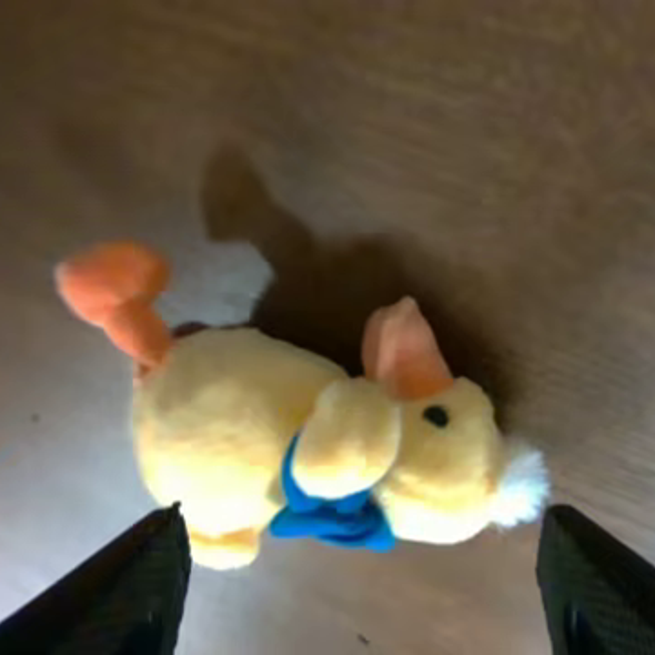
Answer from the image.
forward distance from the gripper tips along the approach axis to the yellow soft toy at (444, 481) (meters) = 0.053
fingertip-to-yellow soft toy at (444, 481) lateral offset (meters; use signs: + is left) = -0.021
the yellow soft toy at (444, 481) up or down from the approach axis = down
